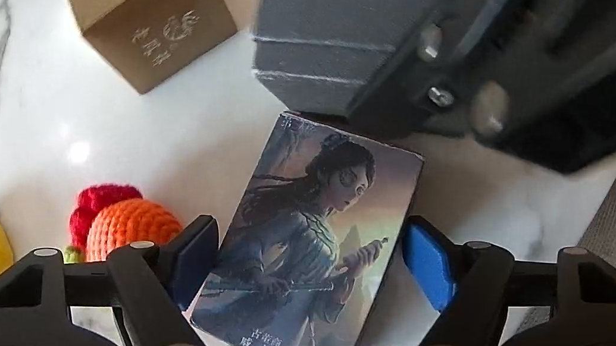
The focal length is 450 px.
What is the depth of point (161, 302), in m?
0.08
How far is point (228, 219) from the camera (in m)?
0.18
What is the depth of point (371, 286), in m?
0.13
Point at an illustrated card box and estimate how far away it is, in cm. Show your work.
Location: (306, 247)
Edge pixels: (235, 214), (384, 273)
Size in the image = sqrt((384 - 235)^2 + (273 - 214)^2) = 160 px
True size: about 5.3 cm
Distance from the camera = focal length * true size / size in the image = 450 * 5.3 / 160 = 14.9 cm
